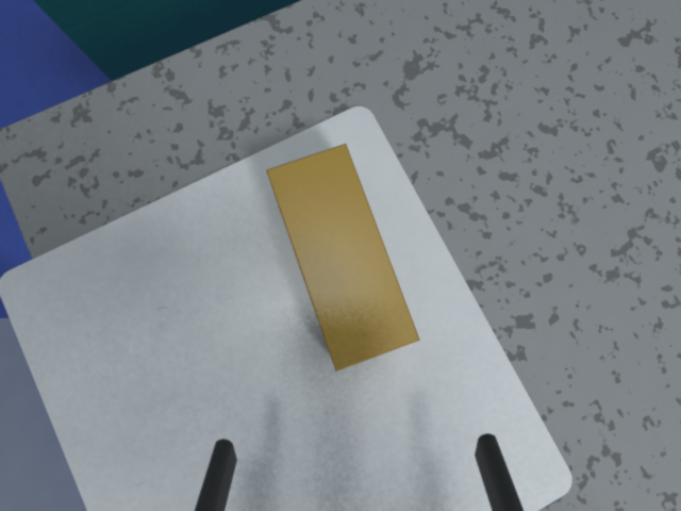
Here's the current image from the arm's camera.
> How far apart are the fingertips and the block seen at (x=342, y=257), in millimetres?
It measures 112 mm.
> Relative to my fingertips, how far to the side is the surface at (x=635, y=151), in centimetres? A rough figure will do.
21 cm to the right, roughly.
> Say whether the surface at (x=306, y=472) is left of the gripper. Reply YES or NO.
YES.
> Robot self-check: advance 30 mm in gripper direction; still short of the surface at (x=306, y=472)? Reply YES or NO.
YES.
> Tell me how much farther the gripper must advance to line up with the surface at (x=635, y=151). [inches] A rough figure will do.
Roughly 8 in ahead of the tips.
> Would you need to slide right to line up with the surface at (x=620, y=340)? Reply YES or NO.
YES.
